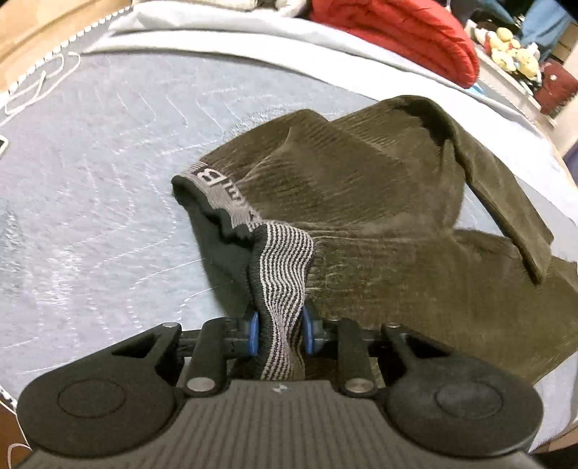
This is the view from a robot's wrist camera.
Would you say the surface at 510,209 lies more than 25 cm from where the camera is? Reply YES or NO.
YES
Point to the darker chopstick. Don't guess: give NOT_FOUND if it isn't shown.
NOT_FOUND
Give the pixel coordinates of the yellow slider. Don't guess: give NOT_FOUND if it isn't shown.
NOT_FOUND
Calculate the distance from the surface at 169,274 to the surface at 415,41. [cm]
About 84.6 cm
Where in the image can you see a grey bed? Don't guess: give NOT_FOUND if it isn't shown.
90,180
